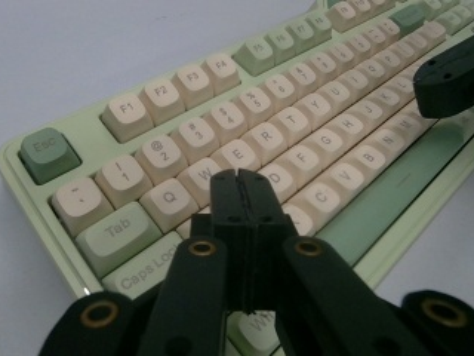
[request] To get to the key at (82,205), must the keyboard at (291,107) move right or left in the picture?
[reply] left
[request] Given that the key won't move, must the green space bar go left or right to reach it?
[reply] left
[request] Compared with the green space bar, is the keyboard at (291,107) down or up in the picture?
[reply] up
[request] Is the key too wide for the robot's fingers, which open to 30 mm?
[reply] no
